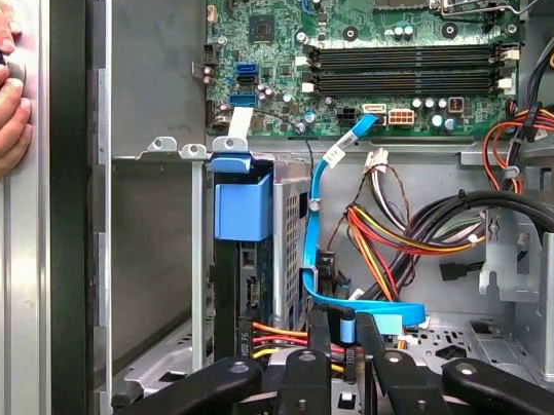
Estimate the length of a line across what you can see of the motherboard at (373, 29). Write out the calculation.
Physical size ≈ 24.3 cm
Edge pixels: (208, 29), (519, 29)
Size in the image = 519 − 208 = 311 px
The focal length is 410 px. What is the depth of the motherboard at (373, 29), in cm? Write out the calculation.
Distance = focal length × physical size / size in the image = 410 × 24.3 / 311 = 32.0 cm
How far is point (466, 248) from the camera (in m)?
0.261
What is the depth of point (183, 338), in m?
0.252
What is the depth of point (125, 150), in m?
0.245
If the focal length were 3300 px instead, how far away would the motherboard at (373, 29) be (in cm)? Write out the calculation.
Distance = focal length × physical size / size in the image = 3300 × 24.3 / 311 = 257.8 cm
